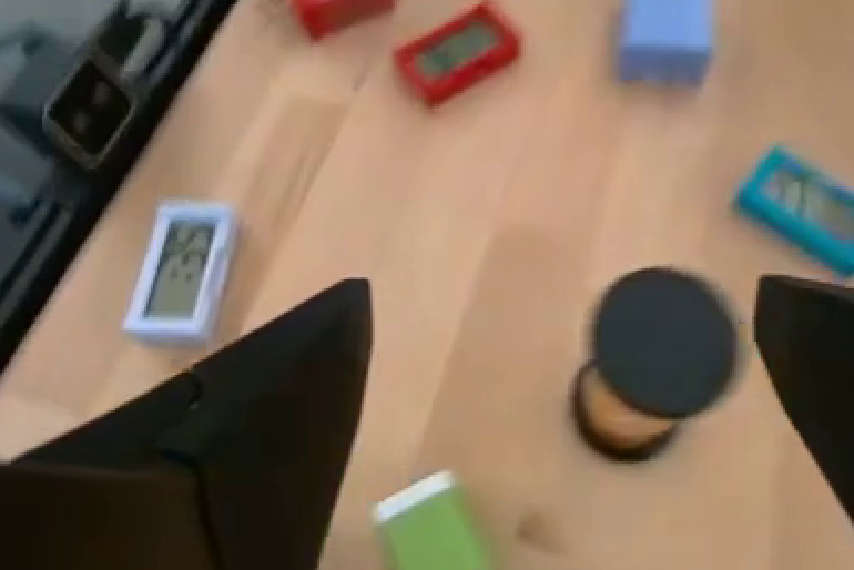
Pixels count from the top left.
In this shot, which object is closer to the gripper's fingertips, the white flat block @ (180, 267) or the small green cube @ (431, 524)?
small green cube

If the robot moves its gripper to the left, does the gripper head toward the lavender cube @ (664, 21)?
no

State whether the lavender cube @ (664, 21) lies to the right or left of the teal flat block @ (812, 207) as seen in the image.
left

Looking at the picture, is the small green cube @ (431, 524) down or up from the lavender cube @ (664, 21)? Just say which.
down

